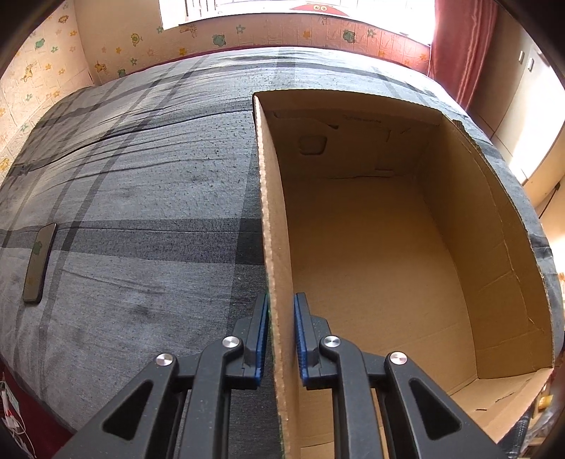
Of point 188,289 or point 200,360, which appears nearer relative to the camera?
point 200,360

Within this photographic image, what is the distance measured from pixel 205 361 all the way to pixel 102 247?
25.0 centimetres

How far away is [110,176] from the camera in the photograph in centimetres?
28.0

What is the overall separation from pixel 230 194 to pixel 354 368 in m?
0.23

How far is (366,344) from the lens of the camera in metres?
0.16

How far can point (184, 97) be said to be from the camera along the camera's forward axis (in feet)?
1.34

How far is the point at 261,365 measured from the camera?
0.242 feet

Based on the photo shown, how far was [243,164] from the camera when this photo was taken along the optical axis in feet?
0.90

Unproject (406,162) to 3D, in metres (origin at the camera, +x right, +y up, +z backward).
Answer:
(0.168, 0.107, -0.235)

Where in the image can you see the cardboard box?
[279, 247]

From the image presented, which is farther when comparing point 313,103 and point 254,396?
point 313,103

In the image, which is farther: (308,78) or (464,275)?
(308,78)

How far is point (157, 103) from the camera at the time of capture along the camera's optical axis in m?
0.41

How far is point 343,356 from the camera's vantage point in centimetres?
7.0

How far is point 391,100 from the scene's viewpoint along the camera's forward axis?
16.3 cm

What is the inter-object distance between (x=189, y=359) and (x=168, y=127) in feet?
1.40

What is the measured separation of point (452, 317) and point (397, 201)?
153mm

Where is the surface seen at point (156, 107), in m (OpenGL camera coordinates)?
(-0.306, 0.343, -0.401)
